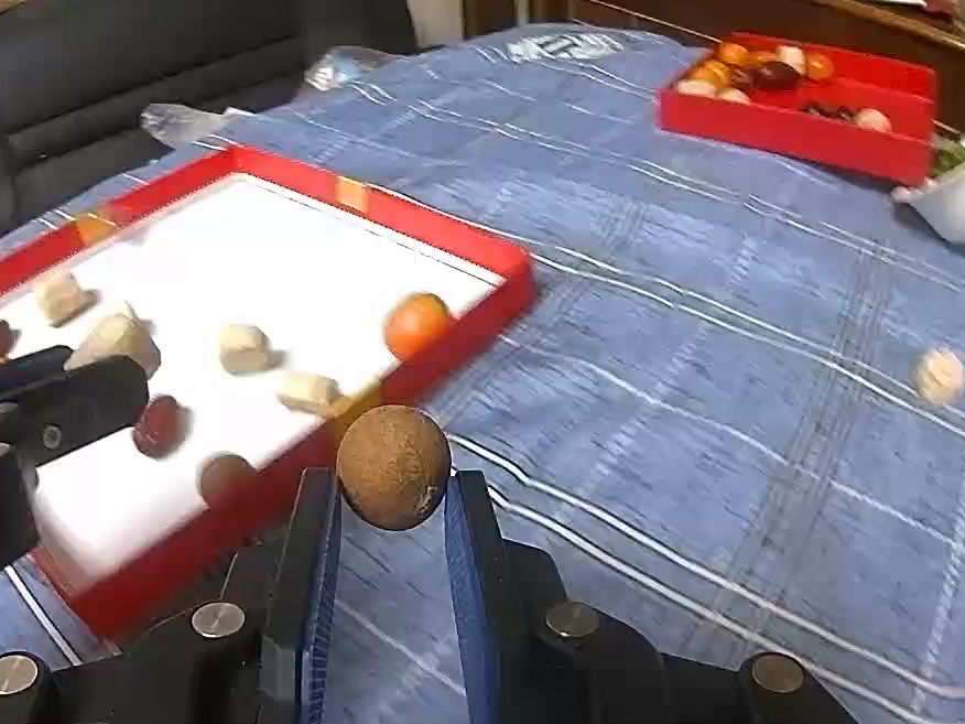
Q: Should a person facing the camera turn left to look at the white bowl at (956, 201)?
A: yes
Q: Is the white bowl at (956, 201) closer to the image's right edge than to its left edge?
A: yes
